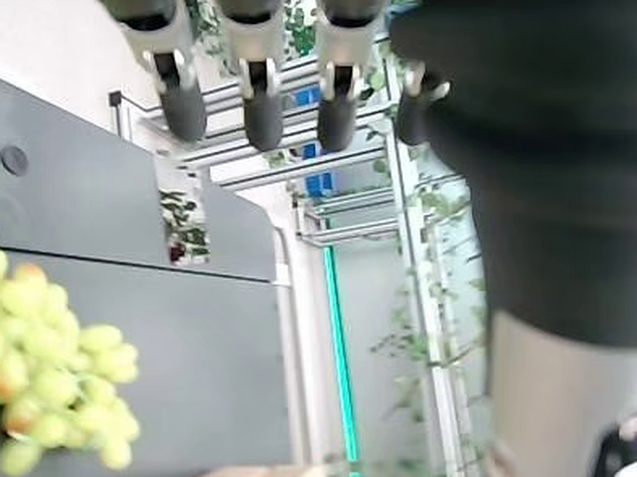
spatial distance the surface at [238, 413] to the surface at [107, 385]: 13 inches
depth of the surface at [505, 251]: 3 inches
farthest of the surface at [566, 343] and the surface at [206, 471]: the surface at [206, 471]
the surface at [147, 414]–the surface at [206, 471] distance: 5 inches
